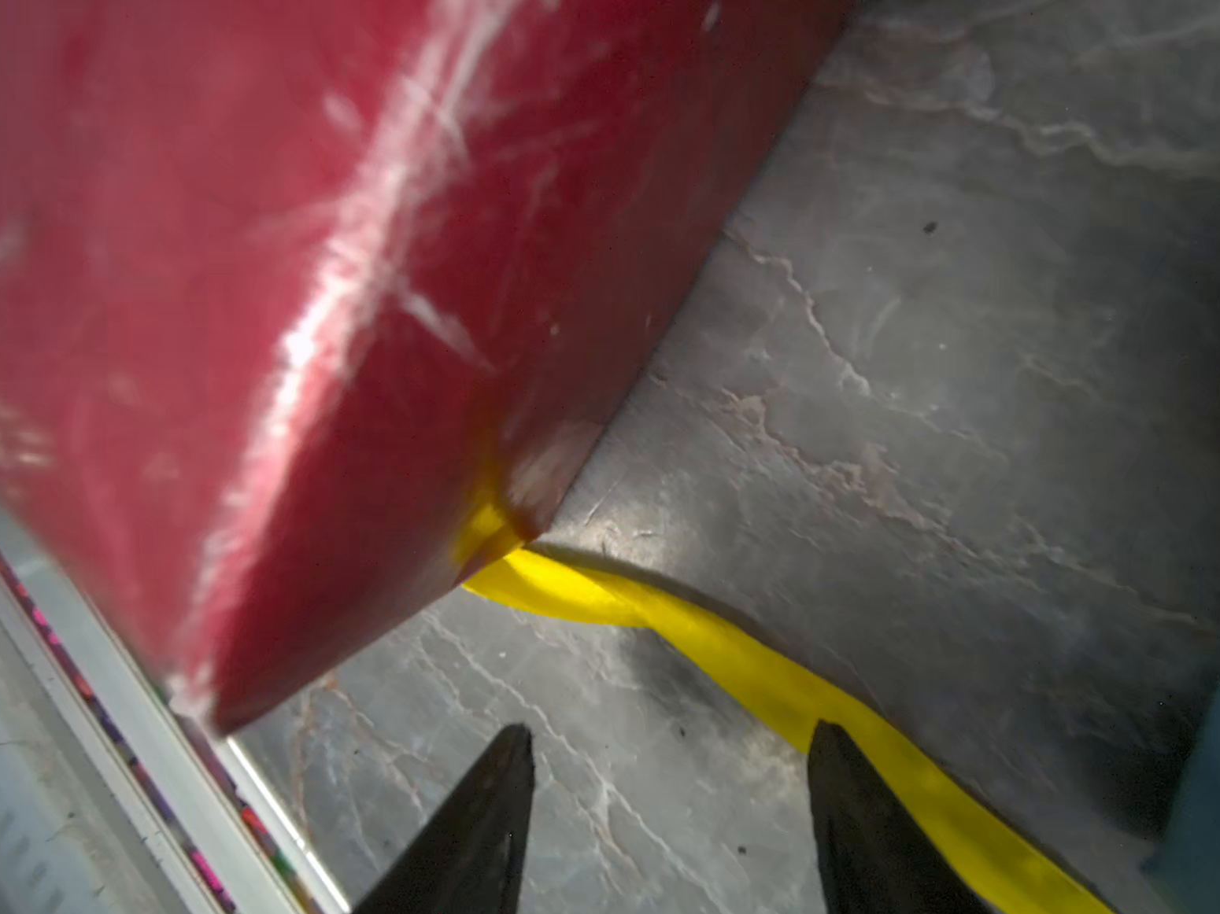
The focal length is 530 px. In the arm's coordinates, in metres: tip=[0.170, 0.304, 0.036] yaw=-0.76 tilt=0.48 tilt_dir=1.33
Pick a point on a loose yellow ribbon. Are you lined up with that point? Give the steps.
Loose yellow ribbon: pixel (765, 687)
Spot straight below the gripper: (697, 691)
Gap right in the image ≈ 0.016 m
Gap up in the image ≈ 0.004 m
Image right, in the arm's axes = (cos(yaw), sin(yaw)) = (cos(-0.76), sin(-0.76)) = (0.725, -0.689)
Image up, in the arm's axes = (-sin(yaw), cos(yaw)) = (0.689, 0.725)
Move = gap right * image right + gap up * image up = 0.016 * (0.725, -0.689) + 0.004 * (0.689, 0.725) = (0.014, -0.008) m
Target = tip + move = (0.170, 0.304) + (0.014, -0.008) = (0.184, 0.296) m
Distance to move = sqrt(0.014^2 + (-0.008)^2) = 0.016 m
Lined up (within 0.02 m)? 0.016 < 0.02, so yes
